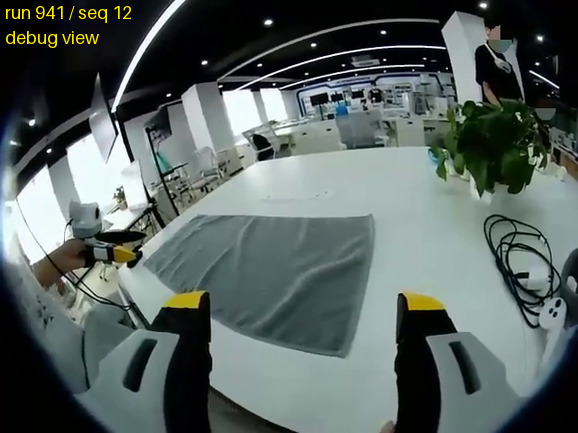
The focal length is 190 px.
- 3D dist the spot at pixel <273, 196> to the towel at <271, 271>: 40 cm
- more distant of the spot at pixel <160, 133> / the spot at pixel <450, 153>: the spot at pixel <160, 133>
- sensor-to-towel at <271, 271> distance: 38 cm
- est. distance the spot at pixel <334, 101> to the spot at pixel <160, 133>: 526 cm
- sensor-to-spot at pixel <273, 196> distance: 73 cm
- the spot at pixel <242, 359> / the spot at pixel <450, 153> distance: 68 cm
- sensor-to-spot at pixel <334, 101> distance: 528 cm
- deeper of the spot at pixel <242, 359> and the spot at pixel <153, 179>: the spot at pixel <153, 179>
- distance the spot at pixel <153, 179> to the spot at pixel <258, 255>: 480 cm
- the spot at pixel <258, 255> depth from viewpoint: 43 cm
